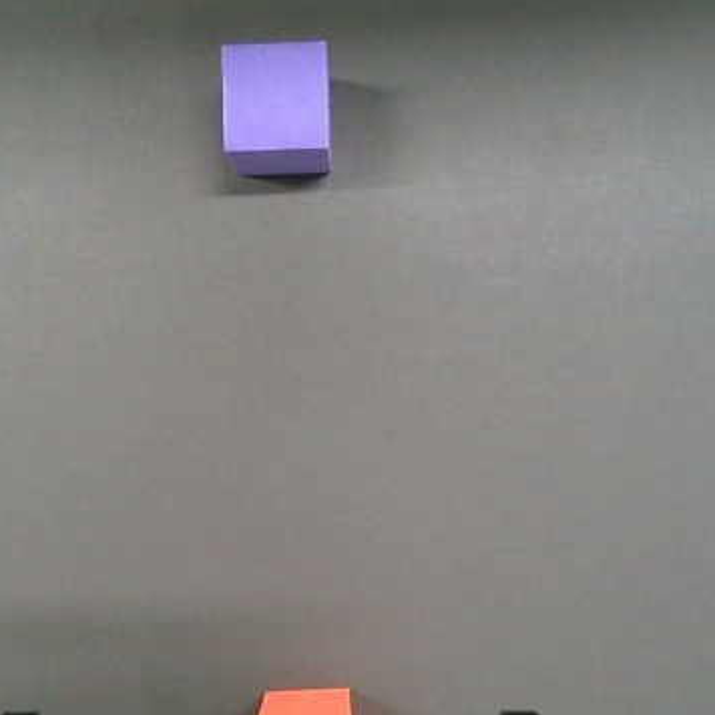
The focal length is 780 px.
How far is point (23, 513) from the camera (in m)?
0.546
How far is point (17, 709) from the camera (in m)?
0.565
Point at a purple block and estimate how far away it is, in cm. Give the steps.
Position in the image: (272, 81)
Edges: (224, 110), (329, 107)
Span in the image = sqrt((329 - 224)^2 + (110 - 107)^2) = 105 px
Physical span: about 6.0 cm
Distance = focal length * physical span / span in the image = 780 * 6.0 / 105 = 44.6 cm
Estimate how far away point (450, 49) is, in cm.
49.3
